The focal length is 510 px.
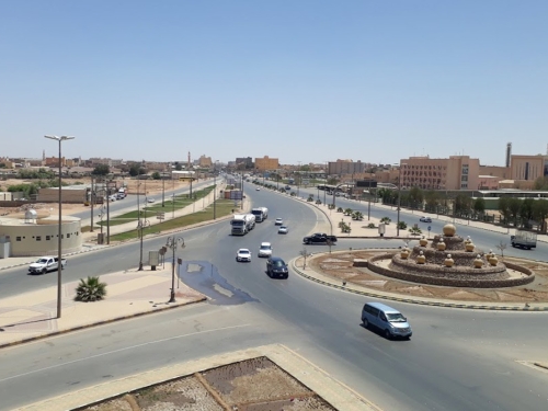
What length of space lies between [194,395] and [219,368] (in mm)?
2352

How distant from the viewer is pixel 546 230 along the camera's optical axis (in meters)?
68.9

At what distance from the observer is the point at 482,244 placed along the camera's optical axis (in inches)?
2245

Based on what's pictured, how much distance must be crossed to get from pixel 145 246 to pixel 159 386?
115 ft

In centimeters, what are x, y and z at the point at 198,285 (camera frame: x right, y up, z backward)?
(-491, -524, -3316)

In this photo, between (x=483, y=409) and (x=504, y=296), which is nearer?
(x=483, y=409)

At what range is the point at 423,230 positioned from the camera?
232 ft

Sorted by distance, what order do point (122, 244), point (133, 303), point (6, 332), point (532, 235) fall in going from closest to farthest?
point (6, 332), point (133, 303), point (122, 244), point (532, 235)

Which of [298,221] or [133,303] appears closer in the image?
[133,303]

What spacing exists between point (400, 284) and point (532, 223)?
4821 cm

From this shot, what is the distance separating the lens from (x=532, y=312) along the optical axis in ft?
91.4

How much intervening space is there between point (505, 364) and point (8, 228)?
4002cm

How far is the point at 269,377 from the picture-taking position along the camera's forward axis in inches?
689

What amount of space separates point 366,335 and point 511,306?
11.3 m

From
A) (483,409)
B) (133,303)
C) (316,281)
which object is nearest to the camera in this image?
(483,409)

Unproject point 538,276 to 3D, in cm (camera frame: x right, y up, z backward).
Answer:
(2010, -542, -3831)

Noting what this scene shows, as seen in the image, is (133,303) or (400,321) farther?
(133,303)

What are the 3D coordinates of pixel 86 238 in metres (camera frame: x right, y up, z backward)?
(-20.57, -3.61, -55.54)

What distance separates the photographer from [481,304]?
29.3 metres

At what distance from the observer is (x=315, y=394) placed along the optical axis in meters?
16.1

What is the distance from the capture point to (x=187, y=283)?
3379cm

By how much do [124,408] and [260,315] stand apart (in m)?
11.5

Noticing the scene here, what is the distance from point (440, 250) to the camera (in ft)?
122
